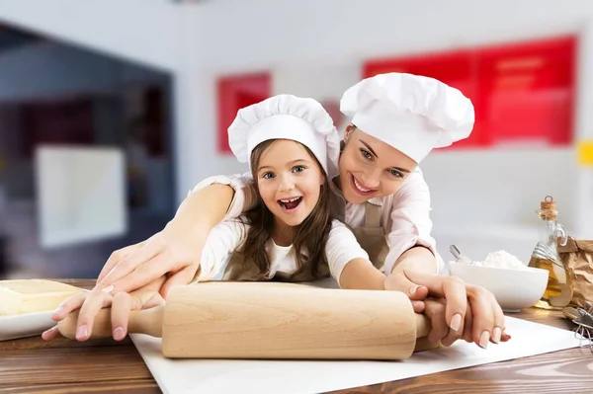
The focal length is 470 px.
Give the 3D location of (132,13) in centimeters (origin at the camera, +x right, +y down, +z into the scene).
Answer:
(-97, -109, 276)

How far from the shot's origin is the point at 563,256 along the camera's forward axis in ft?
2.19

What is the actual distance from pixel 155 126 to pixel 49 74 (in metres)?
0.84

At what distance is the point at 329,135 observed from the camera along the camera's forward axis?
0.74m

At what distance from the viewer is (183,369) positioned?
1.26 feet

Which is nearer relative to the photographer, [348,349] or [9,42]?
[348,349]

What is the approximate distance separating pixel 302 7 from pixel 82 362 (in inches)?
108

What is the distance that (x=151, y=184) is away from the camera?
9.56 feet

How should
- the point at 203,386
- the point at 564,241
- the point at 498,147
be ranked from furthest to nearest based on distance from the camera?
the point at 498,147
the point at 564,241
the point at 203,386

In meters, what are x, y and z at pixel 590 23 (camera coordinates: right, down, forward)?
(1.31, -0.78, 2.08)

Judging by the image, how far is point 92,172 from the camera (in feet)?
8.00

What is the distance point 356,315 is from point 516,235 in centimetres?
198

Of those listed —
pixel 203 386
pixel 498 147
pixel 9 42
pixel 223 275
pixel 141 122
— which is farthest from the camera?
pixel 141 122

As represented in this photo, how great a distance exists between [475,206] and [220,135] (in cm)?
168

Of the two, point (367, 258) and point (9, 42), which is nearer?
point (367, 258)

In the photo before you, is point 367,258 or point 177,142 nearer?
point 367,258

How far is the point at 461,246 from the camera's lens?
91.7 inches

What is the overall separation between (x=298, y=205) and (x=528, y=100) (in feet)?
6.58

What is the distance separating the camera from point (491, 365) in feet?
1.34

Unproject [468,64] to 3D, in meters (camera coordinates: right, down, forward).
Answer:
(0.88, -0.68, 2.38)

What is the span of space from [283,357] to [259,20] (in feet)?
9.41

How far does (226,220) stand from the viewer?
0.75 meters

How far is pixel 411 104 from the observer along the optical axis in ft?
2.22
